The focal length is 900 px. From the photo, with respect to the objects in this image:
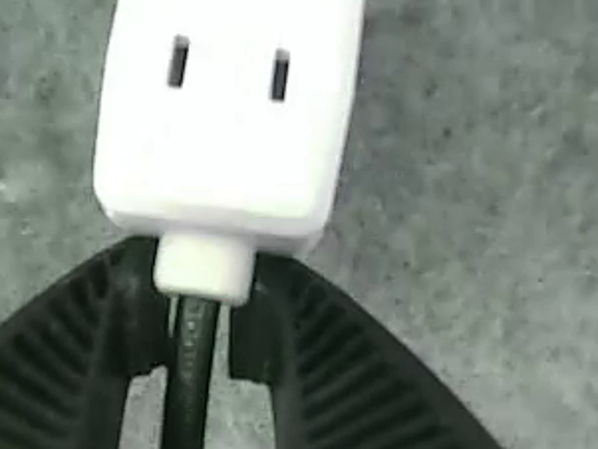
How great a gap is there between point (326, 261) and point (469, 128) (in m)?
0.03

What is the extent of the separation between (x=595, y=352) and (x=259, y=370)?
0.07m

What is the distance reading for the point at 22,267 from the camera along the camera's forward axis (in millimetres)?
144

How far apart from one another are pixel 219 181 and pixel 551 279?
64mm

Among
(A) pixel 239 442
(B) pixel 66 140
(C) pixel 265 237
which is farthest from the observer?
(A) pixel 239 442

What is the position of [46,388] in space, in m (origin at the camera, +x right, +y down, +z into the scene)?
(-0.027, 0.017, 0.097)

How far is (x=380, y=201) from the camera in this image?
14.2cm

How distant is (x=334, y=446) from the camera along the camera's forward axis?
9.6cm

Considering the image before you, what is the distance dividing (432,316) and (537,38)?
0.155 ft

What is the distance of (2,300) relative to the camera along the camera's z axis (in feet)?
0.48

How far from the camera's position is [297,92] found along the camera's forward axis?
111mm

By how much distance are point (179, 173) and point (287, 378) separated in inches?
1.06

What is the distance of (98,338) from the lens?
10.5 centimetres

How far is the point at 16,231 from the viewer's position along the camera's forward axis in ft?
0.46

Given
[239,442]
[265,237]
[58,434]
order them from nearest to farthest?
[58,434], [265,237], [239,442]

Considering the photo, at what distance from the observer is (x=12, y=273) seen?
144mm

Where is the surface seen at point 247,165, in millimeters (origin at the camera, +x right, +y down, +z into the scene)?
(-6, -7, 111)

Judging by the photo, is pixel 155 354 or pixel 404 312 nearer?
pixel 155 354

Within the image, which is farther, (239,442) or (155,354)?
(239,442)

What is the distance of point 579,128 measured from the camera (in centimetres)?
13.8

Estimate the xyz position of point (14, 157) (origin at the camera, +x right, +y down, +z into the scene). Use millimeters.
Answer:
(-44, -10, 136)

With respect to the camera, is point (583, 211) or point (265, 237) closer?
point (265, 237)

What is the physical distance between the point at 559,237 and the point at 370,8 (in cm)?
4.7
